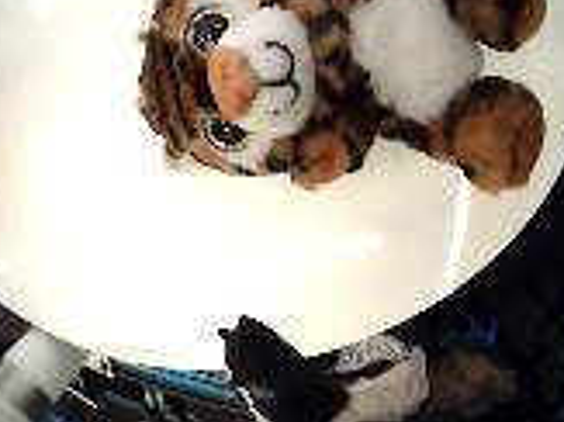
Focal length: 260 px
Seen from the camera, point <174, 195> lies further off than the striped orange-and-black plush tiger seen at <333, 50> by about 81 millimetres.
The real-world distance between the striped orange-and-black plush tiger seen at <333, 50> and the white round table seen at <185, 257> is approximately 159 millimetres.
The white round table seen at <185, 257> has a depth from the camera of 177 millimetres.
